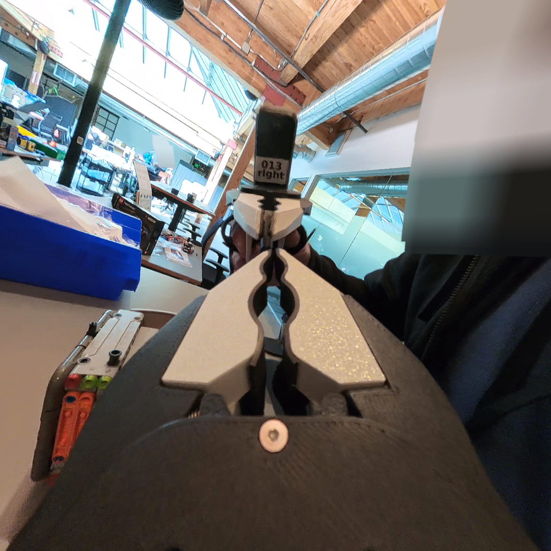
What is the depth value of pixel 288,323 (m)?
0.08
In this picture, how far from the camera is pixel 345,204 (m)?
3.67
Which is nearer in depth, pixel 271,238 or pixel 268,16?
pixel 271,238
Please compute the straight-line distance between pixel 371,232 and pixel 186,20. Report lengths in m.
3.72
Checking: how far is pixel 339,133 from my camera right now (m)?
3.97
